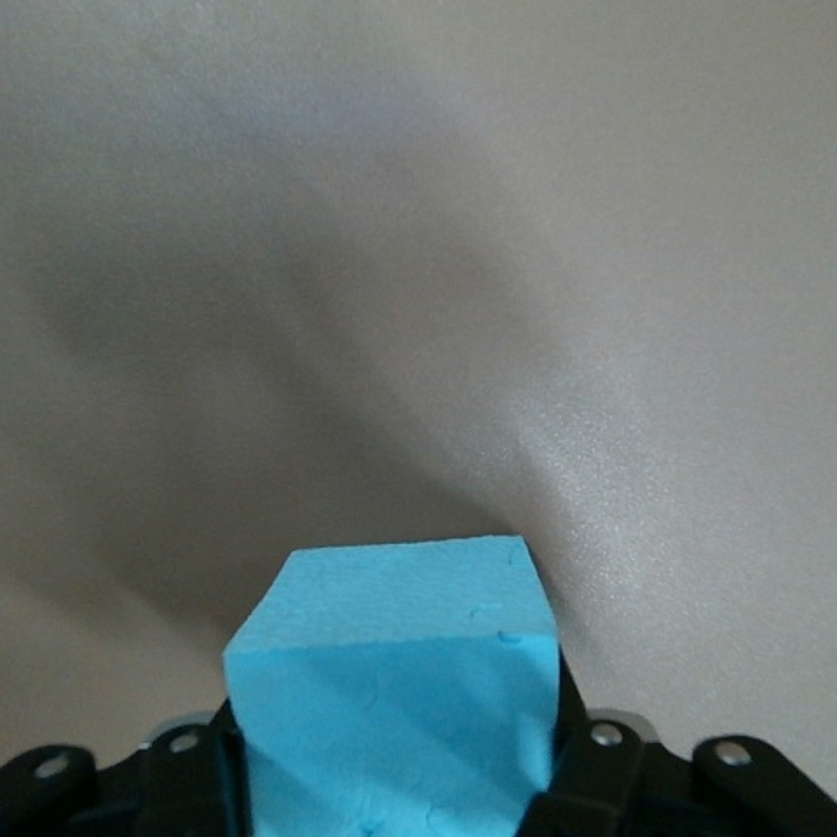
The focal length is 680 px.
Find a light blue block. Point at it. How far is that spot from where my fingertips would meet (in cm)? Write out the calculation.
Where the fingertips would meet: pixel (412, 667), depth ≈ 16.4 cm
Light blue block: pixel (393, 670), depth ≈ 11.5 cm
Forward = object depth - fingertip depth = 11.5 - 16.4 = -4.9 cm
Right of the fingertips ≈ 0.0 cm
Down from the fingertips ≈ -1.7 cm
Distance = sqrt(forward^2 + right^2 + down^2) = sqrt((-4.9)^2 + 0.0^2 + (-1.7)^2) = 5.2 cm
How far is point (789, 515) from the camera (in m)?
0.18
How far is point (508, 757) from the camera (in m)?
0.12
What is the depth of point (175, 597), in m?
0.17
